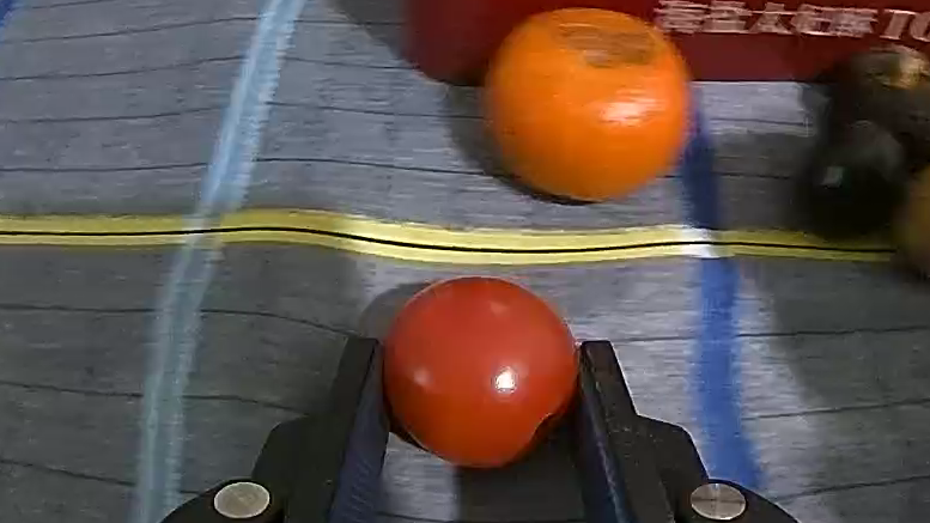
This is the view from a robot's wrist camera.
the orange near 588,97 range from camera = 5 inches.
range to the red tomato near 481,362 = 4 inches.
the red tomato near 481,362 grip opening = 1 inch.
